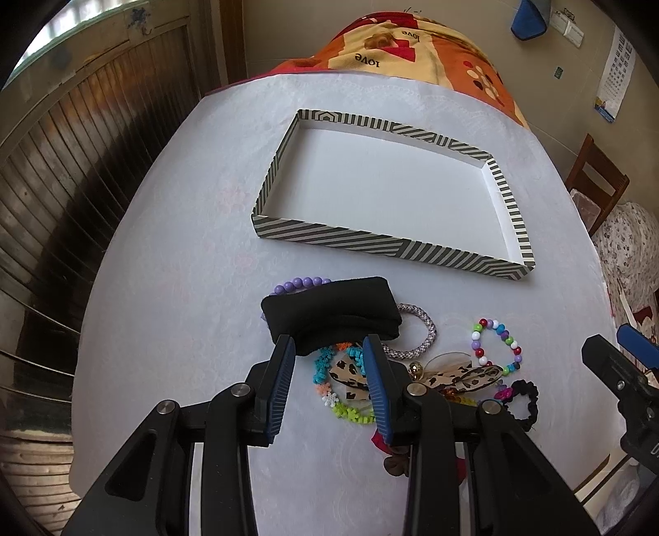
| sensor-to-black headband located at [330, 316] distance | 190 mm |
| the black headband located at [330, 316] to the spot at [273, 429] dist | 123 mm |
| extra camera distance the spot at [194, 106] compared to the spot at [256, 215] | 248 mm |
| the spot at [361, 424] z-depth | 185 mm |
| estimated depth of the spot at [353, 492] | 156 mm |
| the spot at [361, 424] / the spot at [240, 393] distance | 150 mm |
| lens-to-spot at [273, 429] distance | 70 mm |
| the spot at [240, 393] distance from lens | 74 mm |
